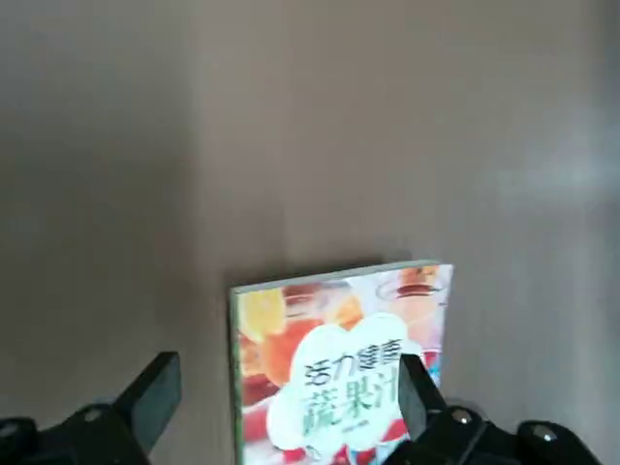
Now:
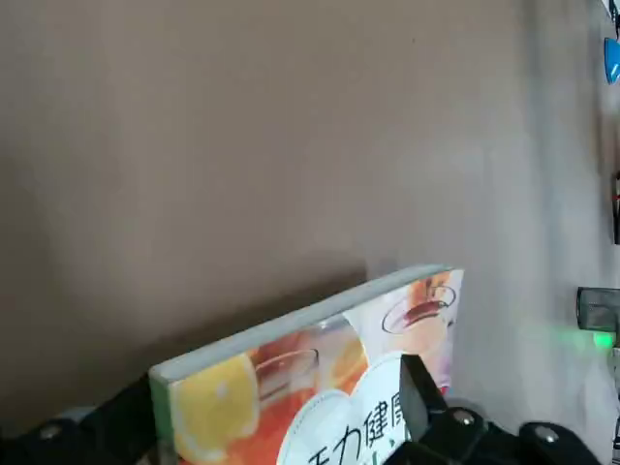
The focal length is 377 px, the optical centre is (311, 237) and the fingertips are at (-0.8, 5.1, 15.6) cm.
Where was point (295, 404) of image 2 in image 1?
[310, 326]
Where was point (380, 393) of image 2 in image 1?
[372, 338]
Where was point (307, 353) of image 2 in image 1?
[319, 297]
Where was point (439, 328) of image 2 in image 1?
[429, 305]
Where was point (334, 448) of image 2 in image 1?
[333, 362]
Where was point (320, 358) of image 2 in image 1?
[328, 303]
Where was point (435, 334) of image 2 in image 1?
[425, 309]
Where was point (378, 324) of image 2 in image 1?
[372, 291]
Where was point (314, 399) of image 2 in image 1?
[322, 327]
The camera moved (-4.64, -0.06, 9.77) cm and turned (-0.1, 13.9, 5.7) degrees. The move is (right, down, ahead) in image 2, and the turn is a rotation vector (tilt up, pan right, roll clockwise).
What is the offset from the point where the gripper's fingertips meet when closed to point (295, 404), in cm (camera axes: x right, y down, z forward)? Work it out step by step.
Match in image 1: (310, 326)
Lens distortion: small
With the camera's turn undone = (310, 326) rotated by (0.1, -13.9, -5.7) degrees = (226, 332)
Shift in y = 332 - 404 = -72 px
Pixels from centre = 332 - 237 = 95 px
Depth = (focal length × move down - pixels from centre × move ahead) / shift = (377 × (-0.06) - 95 × 9.77) / (-72) = (-22.62 - 928.15) / (-72) = -950.77 / (-72) = 13.2 cm
Right of the camera = (x - centre x) × depth / focal length = (295 - 311) × 13.2 / 377 = -0.6 cm
Down from the camera = (y - centre y) × depth / focal length = (404 - 237) × 13.2 / 377 = 5.8 cm
Offset = (right, down, depth) - fingertips = (-0.6, 5.8, 13.2) - (-0.8, 5.1, 15.6) = (0.2, 0.7, -2.4) cm
Between the fingers? yes
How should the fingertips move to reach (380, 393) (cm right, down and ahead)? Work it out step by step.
Match in image 1: (372, 338)
Lens distortion: small
With the camera's turn undone = (372, 338) rotated by (0.1, -13.9, -5.7) degrees = (290, 334)
Shift in x = 290 - 380 = -90 px
Pixels from centre = 290 - 311 = -21 px
Depth = (focal length × move right - pixels from centre × move ahead) / shift = (377 × (-4.64) - (-21) × 9.77) / (-90) = (-1749.28 - (-205.17)) / (-90) = -1544.11 / (-90) = 17.2 cm
Right of the camera = (x - centre x) × depth / focal length = (380 - 311) × 17.2 / 377 = 3.1 cm
Down from the camera = (y - centre y) × depth / focal length = (393 - 237) × 17.2 / 377 = 7.1 cm
Offset = (right, down, depth) - fingertips = (3.1, 7.1, 17.2) - (-0.8, 5.1, 15.6) = (3.9, 2.0, 1.6) cm
Between the fingers? no
